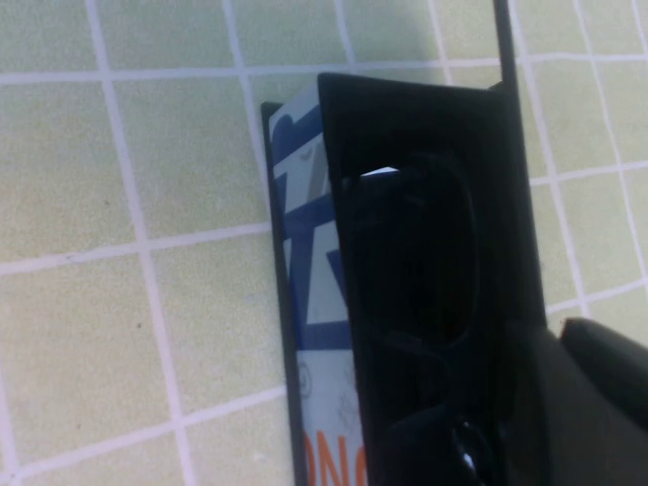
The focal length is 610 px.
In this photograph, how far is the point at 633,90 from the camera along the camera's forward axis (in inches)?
10.88

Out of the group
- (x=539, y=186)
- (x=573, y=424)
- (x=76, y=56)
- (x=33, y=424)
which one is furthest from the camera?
(x=539, y=186)

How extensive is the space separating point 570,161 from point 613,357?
165mm

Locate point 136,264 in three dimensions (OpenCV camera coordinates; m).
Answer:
(-0.050, 0.002, 0.166)

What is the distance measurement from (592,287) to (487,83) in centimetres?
8.9

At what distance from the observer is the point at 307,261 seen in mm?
171

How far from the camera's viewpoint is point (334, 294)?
0.157 m

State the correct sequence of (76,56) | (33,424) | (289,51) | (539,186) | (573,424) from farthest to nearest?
(539,186)
(289,51)
(76,56)
(33,424)
(573,424)

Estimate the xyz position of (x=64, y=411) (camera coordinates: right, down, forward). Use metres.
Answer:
(-0.063, 0.038, 0.152)

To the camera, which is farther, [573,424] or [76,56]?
[76,56]

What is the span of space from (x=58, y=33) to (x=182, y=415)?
0.361 ft

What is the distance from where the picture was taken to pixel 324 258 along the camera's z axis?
16.1 centimetres

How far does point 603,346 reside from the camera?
10.2 centimetres

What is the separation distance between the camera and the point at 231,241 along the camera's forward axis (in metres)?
0.180

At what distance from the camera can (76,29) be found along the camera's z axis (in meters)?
0.173

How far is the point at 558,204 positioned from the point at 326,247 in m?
0.120

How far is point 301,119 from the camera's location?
0.171 metres

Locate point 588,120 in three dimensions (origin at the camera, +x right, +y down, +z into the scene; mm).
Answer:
(110, -56, 256)

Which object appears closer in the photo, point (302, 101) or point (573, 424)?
point (573, 424)

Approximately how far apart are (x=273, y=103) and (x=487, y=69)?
0.095m

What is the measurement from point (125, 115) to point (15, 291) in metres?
0.056

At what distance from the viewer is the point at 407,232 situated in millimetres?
193

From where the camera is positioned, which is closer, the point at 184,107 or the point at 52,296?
the point at 52,296
